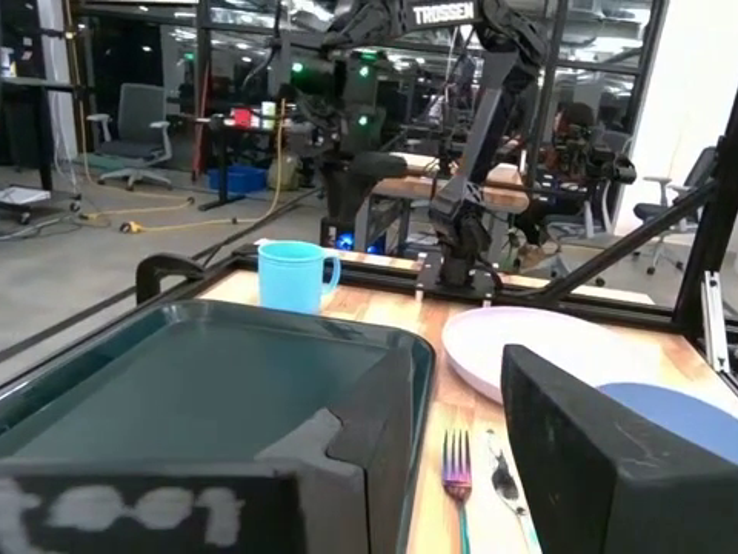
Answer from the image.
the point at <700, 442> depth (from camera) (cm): 40.6
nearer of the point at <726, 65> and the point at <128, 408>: point at <128, 408>
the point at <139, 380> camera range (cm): 51.9
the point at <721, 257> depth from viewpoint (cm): 67.8
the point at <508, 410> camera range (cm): 9.7
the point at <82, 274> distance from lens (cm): 287.3
